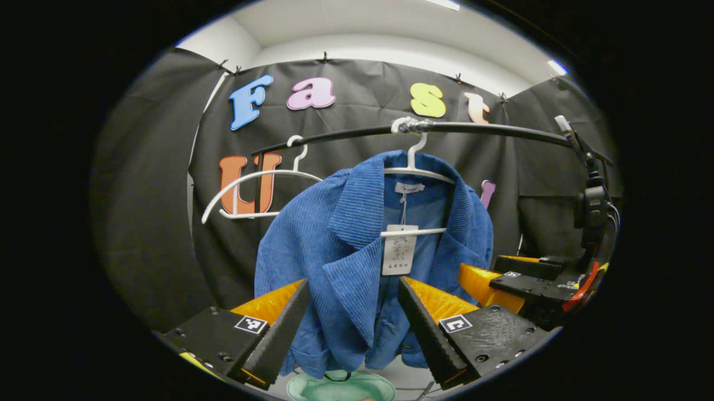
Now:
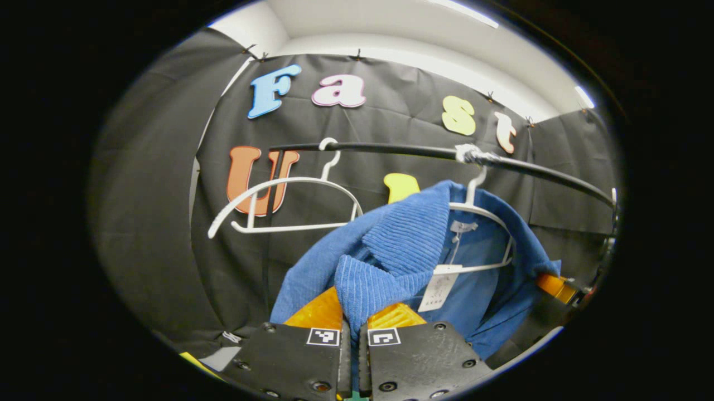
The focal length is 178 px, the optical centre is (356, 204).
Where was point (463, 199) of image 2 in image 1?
[405, 164]
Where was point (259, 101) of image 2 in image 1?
[239, 113]
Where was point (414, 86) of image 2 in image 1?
[380, 79]
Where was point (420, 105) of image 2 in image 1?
[388, 96]
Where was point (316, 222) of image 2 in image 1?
hidden
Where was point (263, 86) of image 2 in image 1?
[240, 99]
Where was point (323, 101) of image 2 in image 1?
[297, 105]
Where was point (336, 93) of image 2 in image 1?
[308, 96]
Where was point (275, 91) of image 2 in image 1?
[252, 102]
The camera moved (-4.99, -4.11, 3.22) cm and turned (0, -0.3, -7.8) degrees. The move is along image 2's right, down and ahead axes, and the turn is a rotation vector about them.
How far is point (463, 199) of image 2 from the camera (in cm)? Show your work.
Match in image 1: (405, 164)
Lens distortion: too large to triangulate
Depth ≈ 18.2 cm
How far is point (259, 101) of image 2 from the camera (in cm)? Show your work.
Match in image 1: (239, 113)
Lens distortion: too large to triangulate
Depth ≈ 53.2 cm
